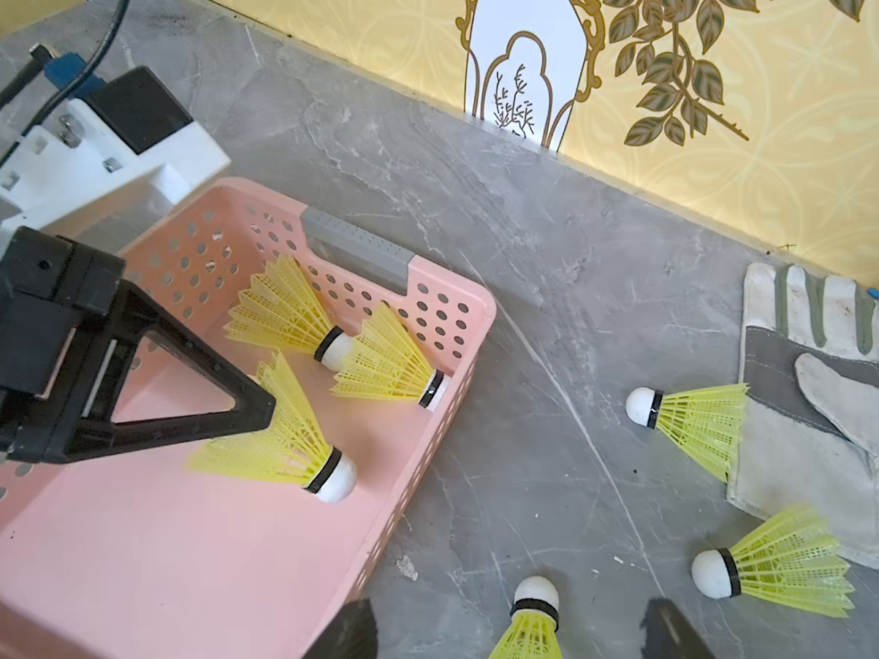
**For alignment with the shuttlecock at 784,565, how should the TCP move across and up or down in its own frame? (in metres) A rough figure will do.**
Move 0.17 m right and 0.15 m down.

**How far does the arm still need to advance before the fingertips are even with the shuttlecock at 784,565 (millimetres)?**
About 146 mm, forward only.

